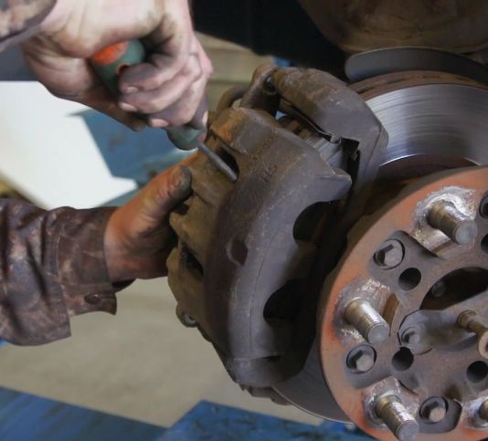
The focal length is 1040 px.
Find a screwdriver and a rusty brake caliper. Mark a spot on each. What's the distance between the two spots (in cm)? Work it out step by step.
Screwdriver: pixel (133, 57), depth ≈ 63.5 cm
Rusty brake caliper: pixel (272, 216), depth ≈ 62.0 cm
Gap in the image plane ≈ 12.9 cm
Depth gap = 63.5 - 62.0 = 1.5 cm
Straight-line distance = √(gap in the image plane² + depth gap²) = √(12.9² + 1.5²) = 13.0 cm
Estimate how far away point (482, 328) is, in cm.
65.3
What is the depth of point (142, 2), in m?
0.592
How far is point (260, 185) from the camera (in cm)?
62.2
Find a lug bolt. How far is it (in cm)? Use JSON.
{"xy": [452, 223], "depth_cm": 61.9}
